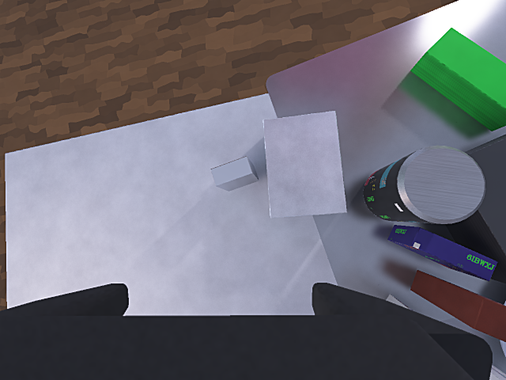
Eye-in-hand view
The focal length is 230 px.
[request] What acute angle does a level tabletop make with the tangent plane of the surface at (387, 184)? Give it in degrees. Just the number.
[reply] 90
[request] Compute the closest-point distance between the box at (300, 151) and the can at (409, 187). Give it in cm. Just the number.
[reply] 4
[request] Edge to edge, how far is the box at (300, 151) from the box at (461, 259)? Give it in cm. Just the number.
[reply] 7
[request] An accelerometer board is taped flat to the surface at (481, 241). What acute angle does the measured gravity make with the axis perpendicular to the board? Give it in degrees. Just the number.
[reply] 90
